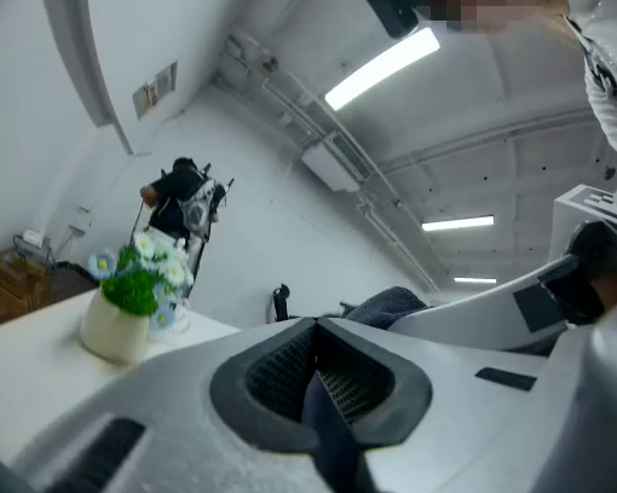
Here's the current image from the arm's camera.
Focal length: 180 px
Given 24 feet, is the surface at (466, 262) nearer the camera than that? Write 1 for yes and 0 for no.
1
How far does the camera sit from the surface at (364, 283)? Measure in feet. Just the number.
13
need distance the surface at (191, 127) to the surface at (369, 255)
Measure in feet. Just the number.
14
